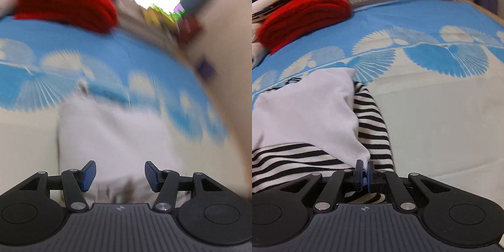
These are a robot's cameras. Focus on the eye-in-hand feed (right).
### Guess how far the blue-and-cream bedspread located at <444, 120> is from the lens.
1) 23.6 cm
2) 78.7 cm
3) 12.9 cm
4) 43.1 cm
1) 23.6 cm

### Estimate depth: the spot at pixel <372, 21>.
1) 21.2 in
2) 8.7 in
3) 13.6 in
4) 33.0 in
1) 21.2 in

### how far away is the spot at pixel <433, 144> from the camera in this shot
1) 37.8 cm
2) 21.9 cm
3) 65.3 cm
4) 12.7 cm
2) 21.9 cm

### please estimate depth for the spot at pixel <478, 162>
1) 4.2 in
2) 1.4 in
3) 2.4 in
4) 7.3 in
4) 7.3 in

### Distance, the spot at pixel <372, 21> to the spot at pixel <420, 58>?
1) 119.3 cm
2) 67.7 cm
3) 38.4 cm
3) 38.4 cm

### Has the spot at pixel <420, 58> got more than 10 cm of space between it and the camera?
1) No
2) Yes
2) Yes

